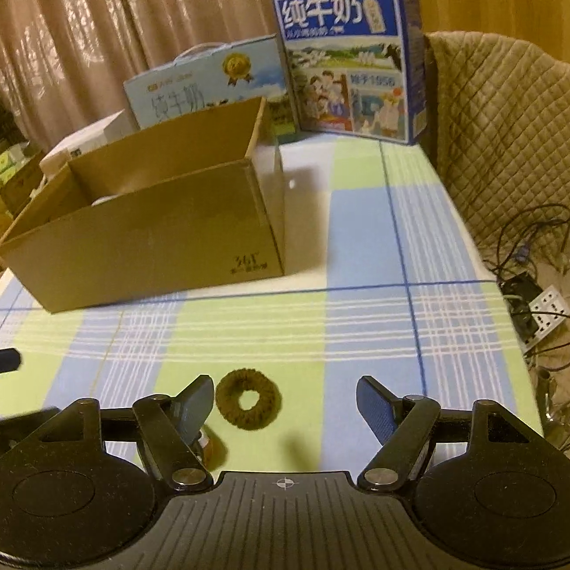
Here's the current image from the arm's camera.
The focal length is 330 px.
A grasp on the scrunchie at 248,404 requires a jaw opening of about 51 millimeters.
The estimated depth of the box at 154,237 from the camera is 278 millimeters.
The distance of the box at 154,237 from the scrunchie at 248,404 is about 169 millimeters.
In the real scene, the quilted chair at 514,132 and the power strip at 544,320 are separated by 374 millimeters, point to point.
